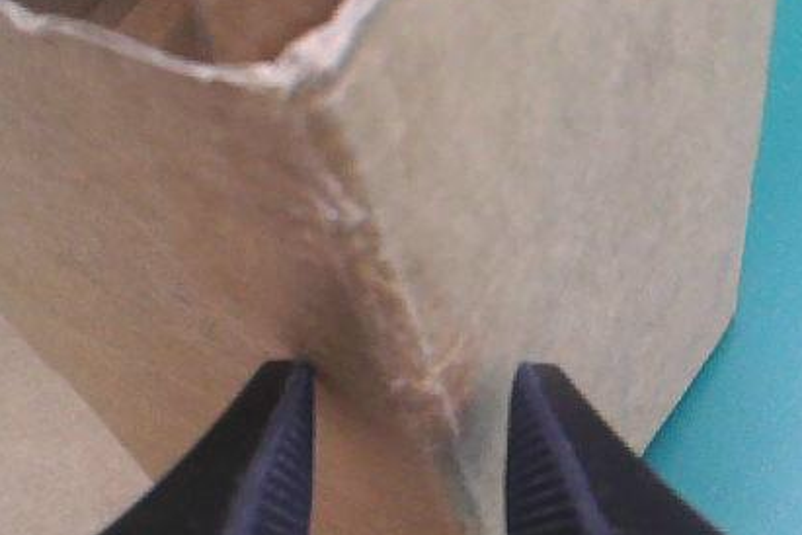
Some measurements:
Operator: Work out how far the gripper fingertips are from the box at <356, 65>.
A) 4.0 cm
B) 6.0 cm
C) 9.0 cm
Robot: B)
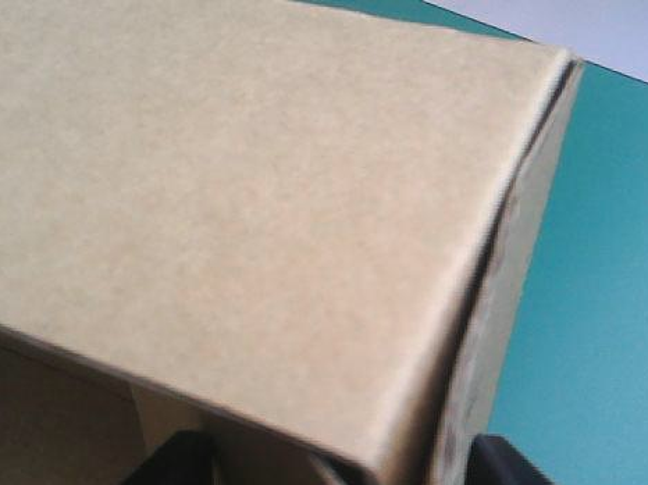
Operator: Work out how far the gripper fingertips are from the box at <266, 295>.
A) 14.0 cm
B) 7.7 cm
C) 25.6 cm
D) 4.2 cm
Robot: D)
